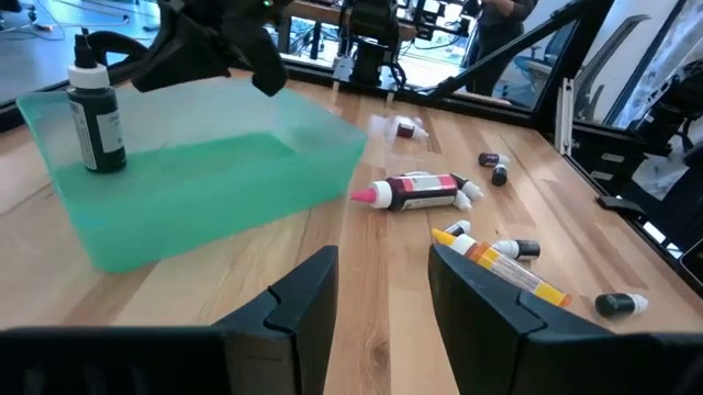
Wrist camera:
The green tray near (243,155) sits 0.42 m from the camera.
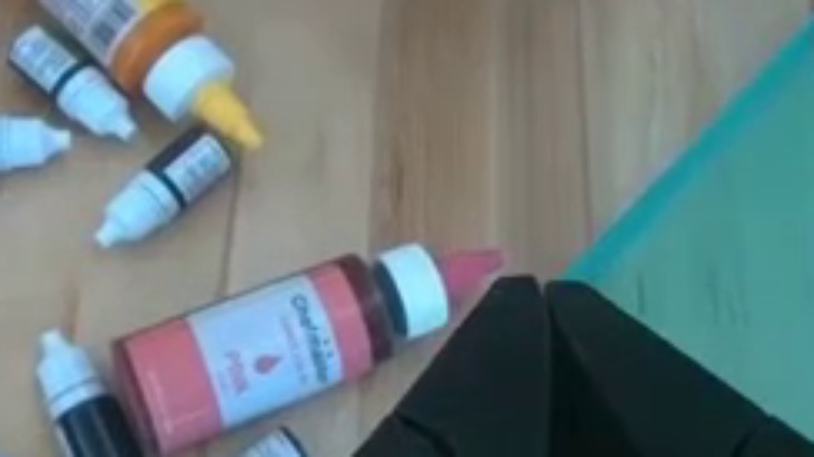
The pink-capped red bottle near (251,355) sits 0.30 m from the camera.
